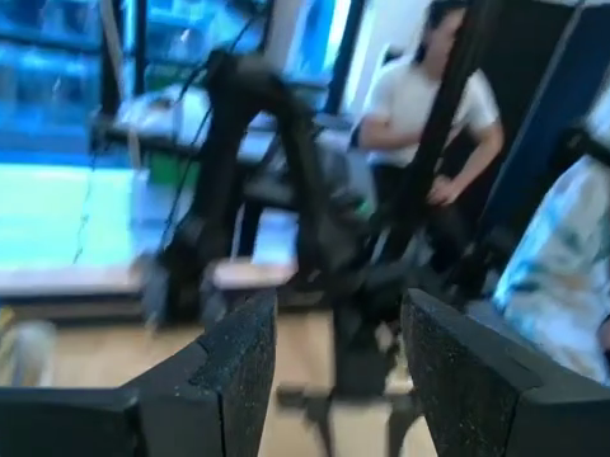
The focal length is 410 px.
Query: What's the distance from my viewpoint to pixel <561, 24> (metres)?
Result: 1.739 metres
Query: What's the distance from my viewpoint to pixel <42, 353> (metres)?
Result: 0.449 metres
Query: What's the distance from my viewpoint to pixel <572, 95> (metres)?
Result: 1.767 metres
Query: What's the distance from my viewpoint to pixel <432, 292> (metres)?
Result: 0.450 metres
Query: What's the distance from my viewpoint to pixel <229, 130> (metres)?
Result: 0.522 metres
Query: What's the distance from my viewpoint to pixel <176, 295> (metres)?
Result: 0.640 metres
